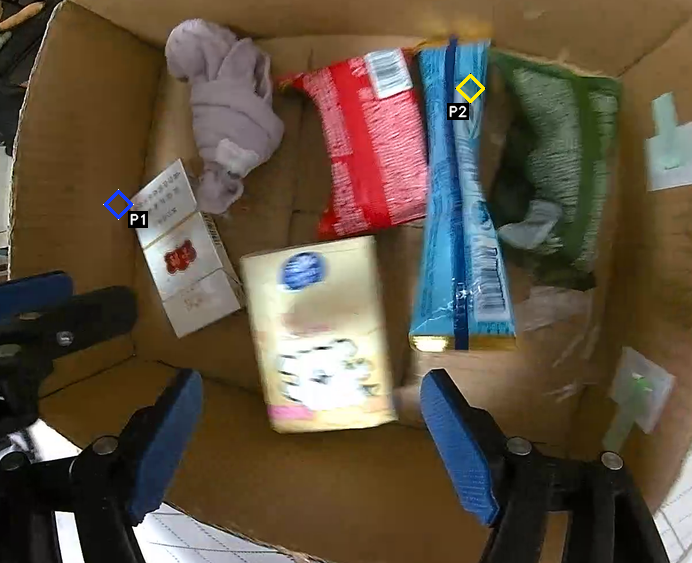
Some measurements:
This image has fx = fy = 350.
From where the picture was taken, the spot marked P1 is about nineteen centimetres away.
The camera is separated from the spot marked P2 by fourteen centimetres.
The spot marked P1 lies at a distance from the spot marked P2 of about twenty-two centimetres.
